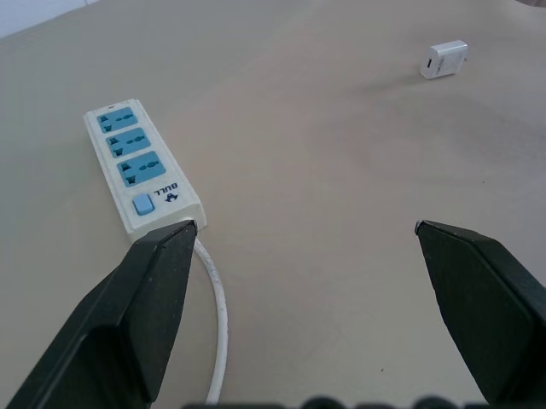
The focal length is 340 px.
Prompt: Determine whether the small cube charger seen at (x=446, y=57) is narrower than 10 cm.
Response: yes

